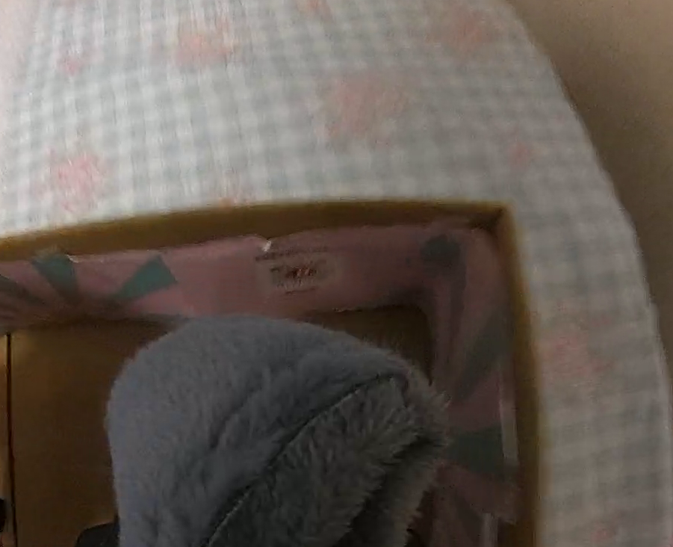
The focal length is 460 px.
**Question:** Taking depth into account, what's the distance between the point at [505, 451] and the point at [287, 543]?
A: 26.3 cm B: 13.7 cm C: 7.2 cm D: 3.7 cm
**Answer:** C

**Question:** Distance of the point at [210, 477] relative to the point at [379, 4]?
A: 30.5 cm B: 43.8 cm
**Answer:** A

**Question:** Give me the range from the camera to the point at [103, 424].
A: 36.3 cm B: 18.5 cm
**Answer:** B

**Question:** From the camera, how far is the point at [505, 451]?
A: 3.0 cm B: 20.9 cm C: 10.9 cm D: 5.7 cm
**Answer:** C

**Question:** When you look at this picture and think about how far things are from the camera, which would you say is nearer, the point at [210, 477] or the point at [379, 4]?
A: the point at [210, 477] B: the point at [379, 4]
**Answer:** A

